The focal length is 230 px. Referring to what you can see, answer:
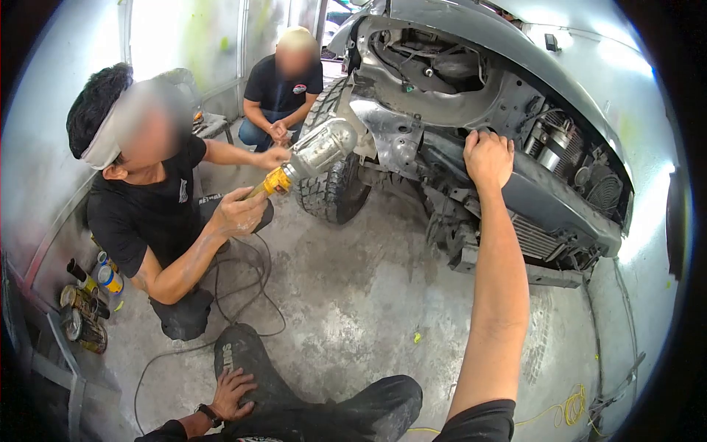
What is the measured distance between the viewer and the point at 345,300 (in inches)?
36.12

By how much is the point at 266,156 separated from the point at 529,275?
2.957 feet

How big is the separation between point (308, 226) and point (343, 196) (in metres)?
0.373

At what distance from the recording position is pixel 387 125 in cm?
51.3

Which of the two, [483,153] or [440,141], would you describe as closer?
[483,153]

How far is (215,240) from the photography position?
430mm

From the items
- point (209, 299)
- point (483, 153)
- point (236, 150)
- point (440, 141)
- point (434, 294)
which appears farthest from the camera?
point (434, 294)

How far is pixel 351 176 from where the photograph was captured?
2.721 ft

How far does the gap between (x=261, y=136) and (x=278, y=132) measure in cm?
20.7

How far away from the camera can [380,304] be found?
3.040 ft

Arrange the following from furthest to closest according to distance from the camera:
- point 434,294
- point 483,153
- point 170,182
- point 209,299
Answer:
point 434,294
point 209,299
point 170,182
point 483,153

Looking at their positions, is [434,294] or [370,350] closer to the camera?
[370,350]

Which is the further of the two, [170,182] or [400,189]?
[400,189]

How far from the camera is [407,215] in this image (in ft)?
4.304

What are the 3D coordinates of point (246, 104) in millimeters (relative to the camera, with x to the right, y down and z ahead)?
(-500, -655, 1046)

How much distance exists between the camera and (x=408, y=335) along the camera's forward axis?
2.767 feet

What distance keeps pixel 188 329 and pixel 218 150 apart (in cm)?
58.3

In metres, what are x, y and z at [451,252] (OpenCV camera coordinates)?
(0.325, 0.082, 0.584)

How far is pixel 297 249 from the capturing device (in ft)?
3.519

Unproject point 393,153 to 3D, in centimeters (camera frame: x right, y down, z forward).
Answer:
(15.1, -18.8, 57.3)

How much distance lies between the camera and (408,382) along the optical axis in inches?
20.96

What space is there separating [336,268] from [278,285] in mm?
280

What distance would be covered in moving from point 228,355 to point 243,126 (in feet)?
3.767
